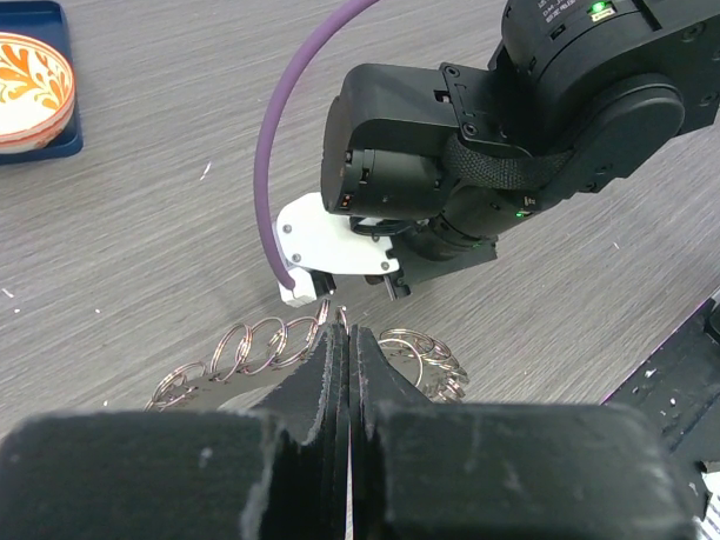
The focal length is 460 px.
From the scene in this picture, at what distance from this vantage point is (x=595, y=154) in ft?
0.615

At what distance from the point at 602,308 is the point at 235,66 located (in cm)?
45.4

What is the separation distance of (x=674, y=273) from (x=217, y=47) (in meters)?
0.548

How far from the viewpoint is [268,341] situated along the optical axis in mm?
356

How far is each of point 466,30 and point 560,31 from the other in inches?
19.99

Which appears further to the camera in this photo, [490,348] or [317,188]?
[317,188]

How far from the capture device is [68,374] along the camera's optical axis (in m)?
0.320

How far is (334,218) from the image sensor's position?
11.45 inches

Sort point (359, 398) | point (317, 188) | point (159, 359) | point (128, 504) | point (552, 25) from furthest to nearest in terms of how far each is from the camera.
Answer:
point (317, 188) → point (159, 359) → point (552, 25) → point (359, 398) → point (128, 504)

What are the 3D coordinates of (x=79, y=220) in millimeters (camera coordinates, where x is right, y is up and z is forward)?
(-233, 41, 379)

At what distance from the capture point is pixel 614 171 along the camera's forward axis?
198 mm

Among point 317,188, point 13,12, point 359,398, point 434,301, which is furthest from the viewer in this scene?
point 13,12

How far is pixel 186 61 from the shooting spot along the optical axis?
1.619ft

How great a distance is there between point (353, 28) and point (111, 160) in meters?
0.337

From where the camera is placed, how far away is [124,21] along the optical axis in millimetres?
506

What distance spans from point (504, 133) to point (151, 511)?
0.654ft

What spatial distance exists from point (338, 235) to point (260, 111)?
0.253m

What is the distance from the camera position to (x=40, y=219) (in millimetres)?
373

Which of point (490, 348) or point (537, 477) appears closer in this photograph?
point (537, 477)

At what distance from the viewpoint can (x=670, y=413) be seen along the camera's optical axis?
1.286ft

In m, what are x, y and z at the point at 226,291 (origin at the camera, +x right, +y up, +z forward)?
(-0.108, -0.017, 0.373)

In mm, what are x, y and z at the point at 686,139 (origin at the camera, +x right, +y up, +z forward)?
(423, 169, 596)

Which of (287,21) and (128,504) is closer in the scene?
(128,504)
